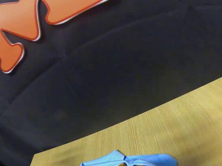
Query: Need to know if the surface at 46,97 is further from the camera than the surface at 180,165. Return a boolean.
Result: true
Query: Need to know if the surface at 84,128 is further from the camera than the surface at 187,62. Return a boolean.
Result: true
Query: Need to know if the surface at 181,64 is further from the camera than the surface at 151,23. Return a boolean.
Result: true
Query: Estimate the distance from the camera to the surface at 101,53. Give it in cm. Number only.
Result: 27.8
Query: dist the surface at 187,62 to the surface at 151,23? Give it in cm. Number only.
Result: 14.8
